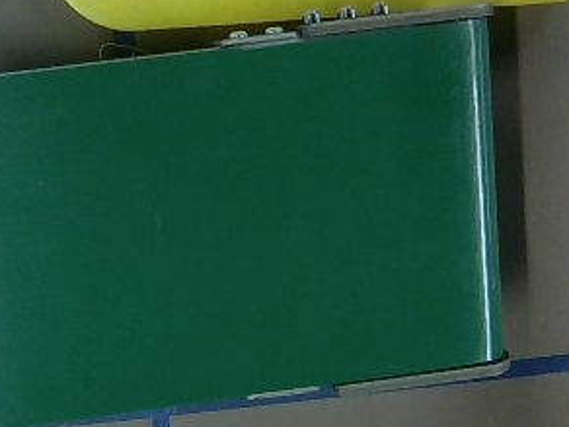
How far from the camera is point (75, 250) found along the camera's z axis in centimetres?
37.4

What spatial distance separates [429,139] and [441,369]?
0.10m

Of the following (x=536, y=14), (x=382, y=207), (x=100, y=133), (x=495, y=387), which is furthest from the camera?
(x=495, y=387)

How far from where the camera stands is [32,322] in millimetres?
376

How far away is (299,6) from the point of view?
0.41m

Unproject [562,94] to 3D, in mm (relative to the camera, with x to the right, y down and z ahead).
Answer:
(138, -59, 472)

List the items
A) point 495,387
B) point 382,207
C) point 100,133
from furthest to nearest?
point 495,387, point 382,207, point 100,133

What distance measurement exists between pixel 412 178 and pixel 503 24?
115mm

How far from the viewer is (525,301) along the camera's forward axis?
491 millimetres

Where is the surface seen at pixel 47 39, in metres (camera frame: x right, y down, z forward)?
(-0.112, -0.082, 0.423)

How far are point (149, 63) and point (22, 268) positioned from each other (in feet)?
0.33

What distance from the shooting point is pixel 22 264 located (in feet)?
1.22

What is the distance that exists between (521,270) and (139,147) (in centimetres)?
22.4

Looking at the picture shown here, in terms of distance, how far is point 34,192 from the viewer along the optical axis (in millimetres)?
367

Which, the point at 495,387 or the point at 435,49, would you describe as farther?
the point at 495,387

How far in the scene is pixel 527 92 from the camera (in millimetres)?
468

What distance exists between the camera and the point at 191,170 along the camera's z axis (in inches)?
14.82

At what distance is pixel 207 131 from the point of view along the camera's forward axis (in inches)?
14.75

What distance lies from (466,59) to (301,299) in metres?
0.12

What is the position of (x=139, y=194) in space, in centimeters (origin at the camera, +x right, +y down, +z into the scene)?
(-6.0, -0.8, 37.4)

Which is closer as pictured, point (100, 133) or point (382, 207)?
point (100, 133)

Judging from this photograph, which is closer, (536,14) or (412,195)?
(412,195)

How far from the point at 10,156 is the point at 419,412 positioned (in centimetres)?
26.1
